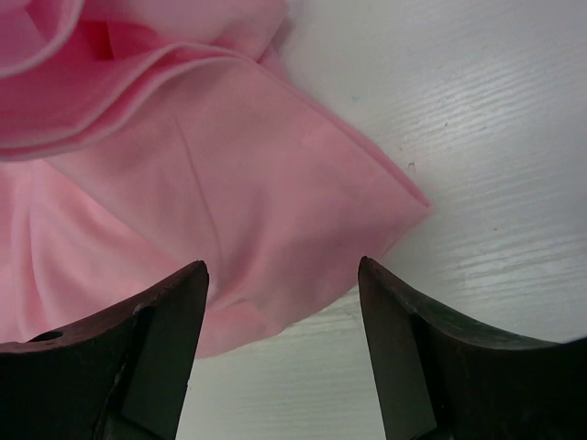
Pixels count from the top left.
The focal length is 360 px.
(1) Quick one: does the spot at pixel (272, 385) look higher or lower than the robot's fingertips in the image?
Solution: Lower
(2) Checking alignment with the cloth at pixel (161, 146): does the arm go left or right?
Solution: Left
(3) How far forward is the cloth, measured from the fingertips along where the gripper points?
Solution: Around 6.2 centimetres
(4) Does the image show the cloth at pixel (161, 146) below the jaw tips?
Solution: No
